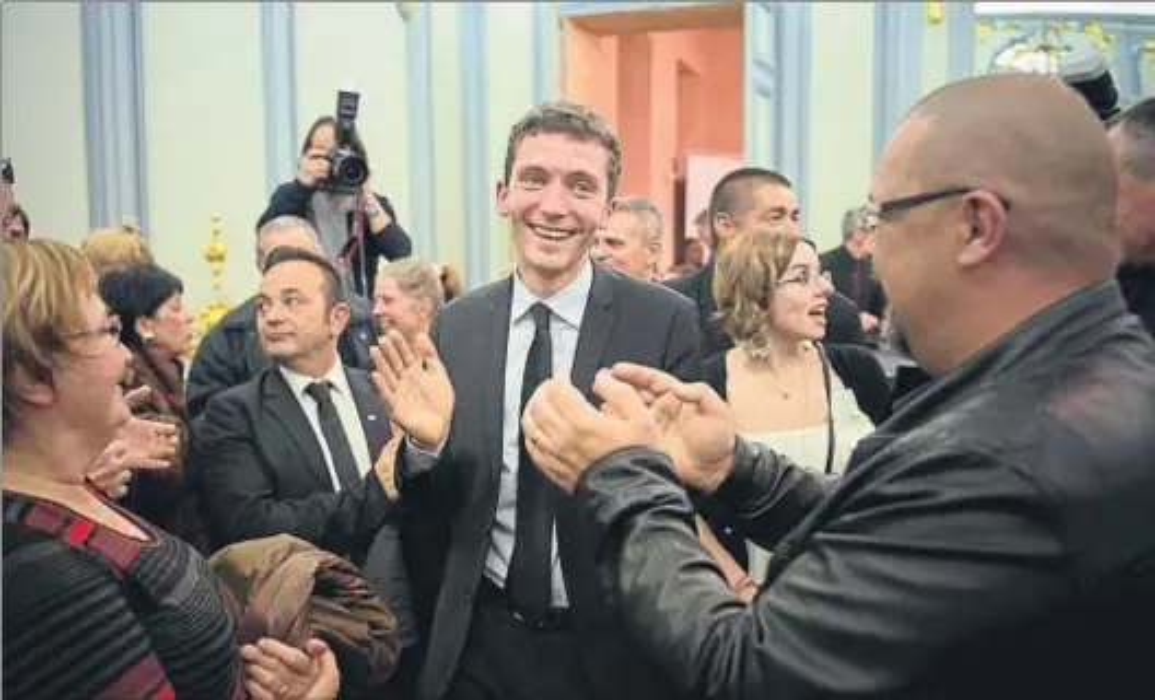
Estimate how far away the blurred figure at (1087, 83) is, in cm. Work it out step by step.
Opposite edges: (1066, 57), (1120, 111)
Physical span ≈ 14.1 cm
Span in the image = √((1120 - 1066)² + (111 - 57)²) = 76 px
Focal length ≈ 1210 px
Depth = focal length · physical span / span in the image = 1210 · 14.1 / 76 = 224.5 cm
